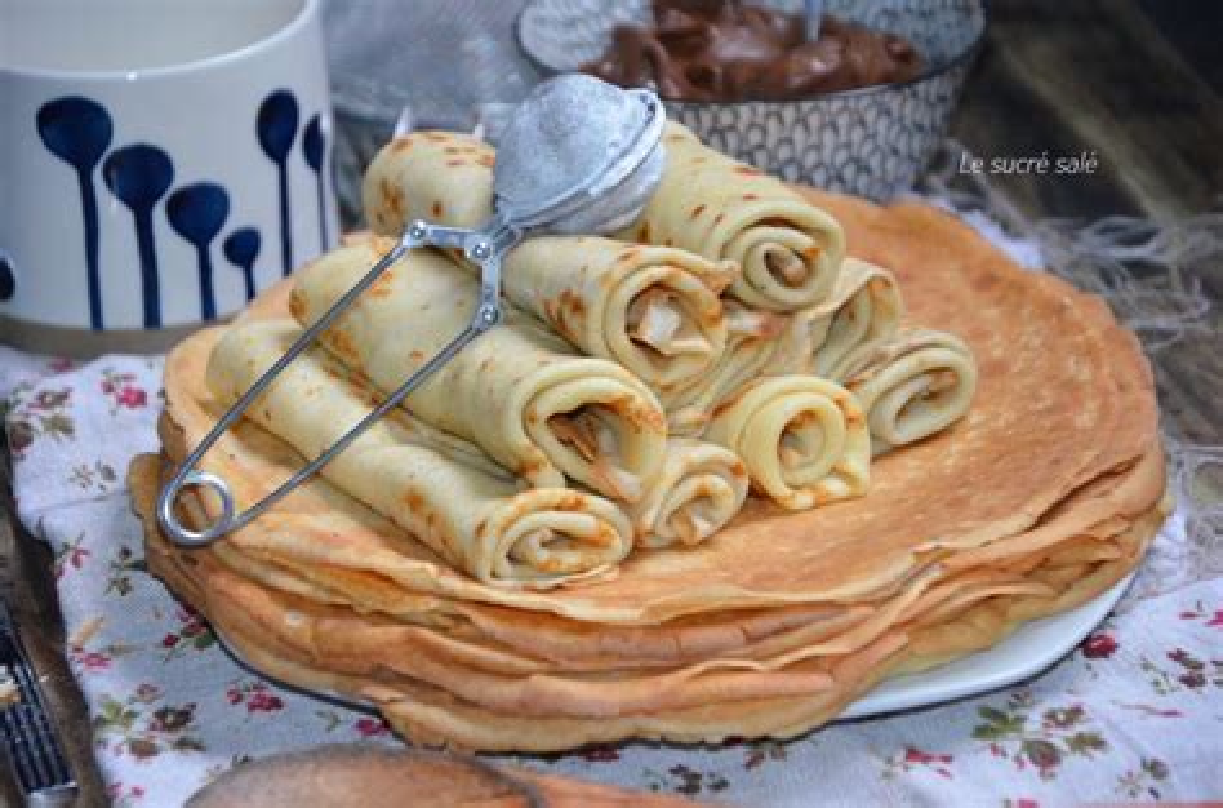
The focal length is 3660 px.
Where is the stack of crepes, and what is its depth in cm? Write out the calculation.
Location: (651, 460)
Endpoints: (140, 499), (1154, 429)
Apparent size = sqrt((1154 - 140)**2 + (499 - 429)**2) = 1016 px
True size ~ 27.7 cm
Distance = focal length * true size / apparent size = 3660 * 27.7 / 1016 = 99.8 cm
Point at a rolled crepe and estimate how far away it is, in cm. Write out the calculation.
Location: (416, 471)
Endpoints: (215, 352), (602, 569)
Apparent size = sqrt((602 - 215)**2 + (569 - 352)**2) = 444 px
True size ~ 12.0 cm
Distance = focal length * true size / apparent size = 3660 * 12.0 / 444 = 98.9 cm
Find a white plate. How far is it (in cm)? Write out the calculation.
Location: (927, 682)
Endpoints: (246, 667), (1113, 605)
Apparent size = sqrt((1113 - 246)**2 + (667 - 605)**2) = 869 px
True size ~ 23.3 cm
Distance = focal length * true size / apparent size = 3660 * 23.3 / 869 = 98.1 cm
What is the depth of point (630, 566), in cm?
99.2
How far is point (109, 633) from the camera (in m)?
1.04
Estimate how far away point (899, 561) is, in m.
0.96
